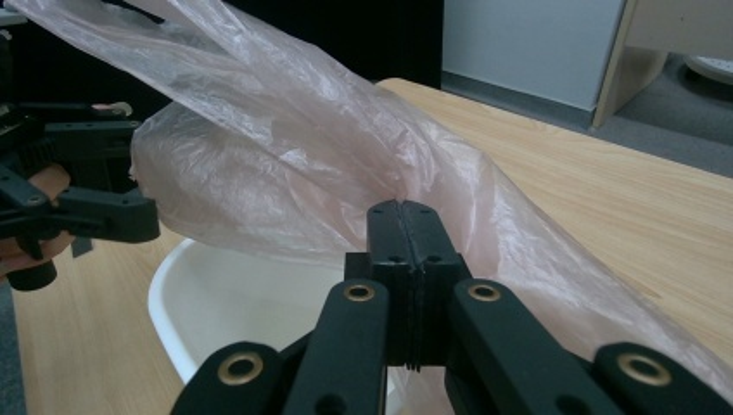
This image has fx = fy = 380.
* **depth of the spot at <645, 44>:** 123.2 centimeters
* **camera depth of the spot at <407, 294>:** 8.0 centimeters
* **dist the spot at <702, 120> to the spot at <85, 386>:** 191.3 centimeters
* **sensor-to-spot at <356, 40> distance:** 142.3 centimeters
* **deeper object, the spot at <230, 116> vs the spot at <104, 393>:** The spot at <104, 393>
